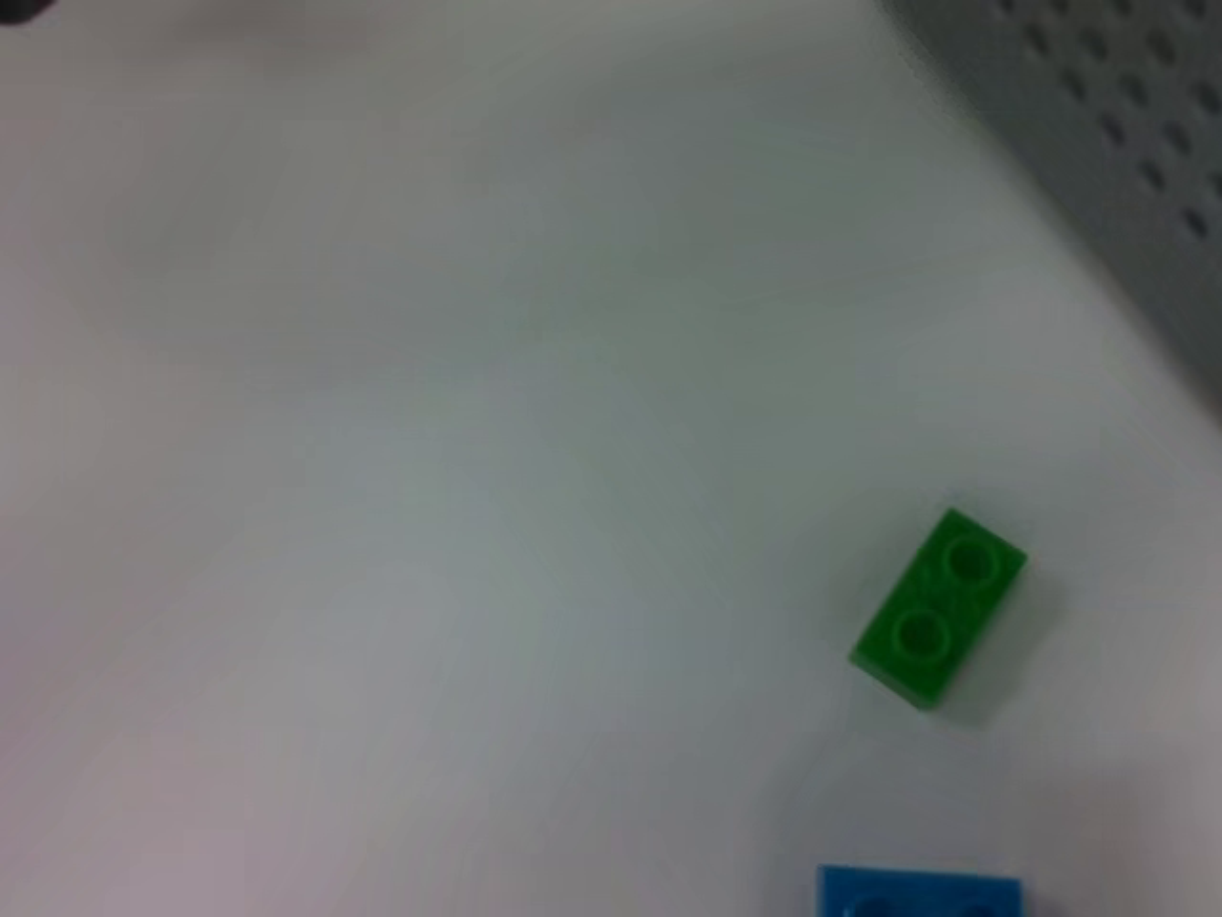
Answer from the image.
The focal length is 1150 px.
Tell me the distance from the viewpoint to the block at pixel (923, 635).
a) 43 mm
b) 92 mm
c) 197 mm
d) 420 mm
c
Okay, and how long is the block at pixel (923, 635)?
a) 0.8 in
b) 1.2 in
b
